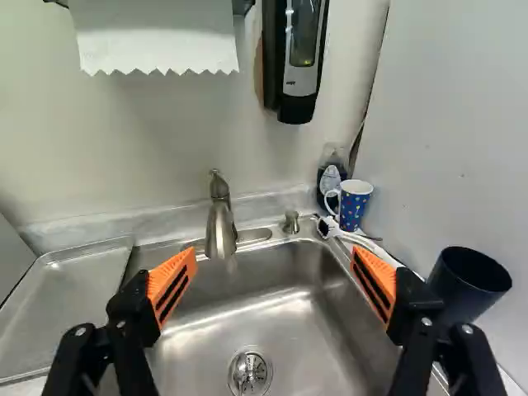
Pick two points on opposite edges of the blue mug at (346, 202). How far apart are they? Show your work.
Physical size: about 12.2 cm
Opposite edges: (324, 194), (364, 210)
Size in the image = sqrt((364 - 324)^2 + (210 - 194)^2) = 43 px
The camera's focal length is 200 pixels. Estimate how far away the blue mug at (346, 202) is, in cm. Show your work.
Depth = focal length * physical size / size in the image = 200 * 12.2 / 43 = 56.7 cm
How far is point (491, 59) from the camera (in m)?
0.274
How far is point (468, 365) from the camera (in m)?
0.084
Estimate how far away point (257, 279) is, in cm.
60.0
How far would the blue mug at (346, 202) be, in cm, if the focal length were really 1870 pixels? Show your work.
Depth = focal length * physical size / size in the image = 1870 * 12.2 / 43 = 530.6 cm
